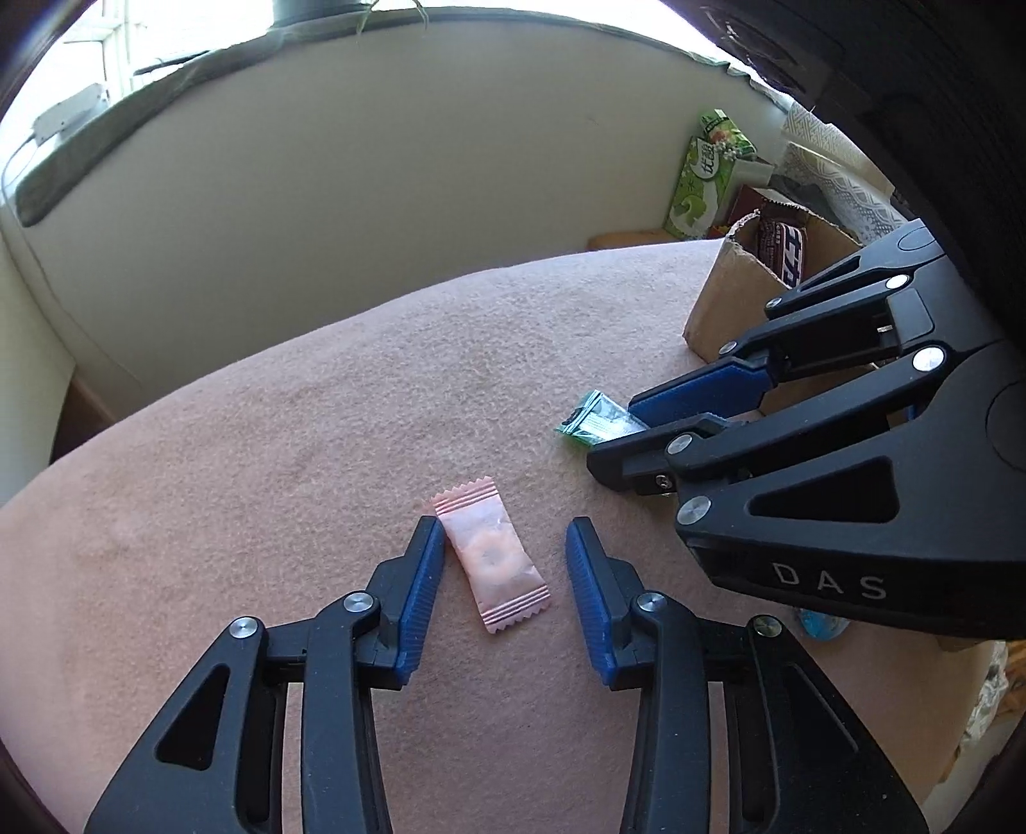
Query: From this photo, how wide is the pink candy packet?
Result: about 1.9 cm
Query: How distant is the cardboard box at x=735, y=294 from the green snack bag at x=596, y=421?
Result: about 8.0 cm
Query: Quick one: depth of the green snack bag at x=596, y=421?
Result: about 13.9 cm
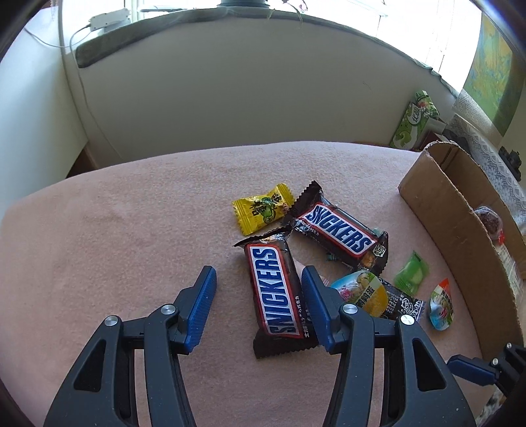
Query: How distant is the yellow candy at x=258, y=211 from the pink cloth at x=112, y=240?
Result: about 12.1 cm
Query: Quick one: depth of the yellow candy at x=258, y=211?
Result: about 14.9 cm
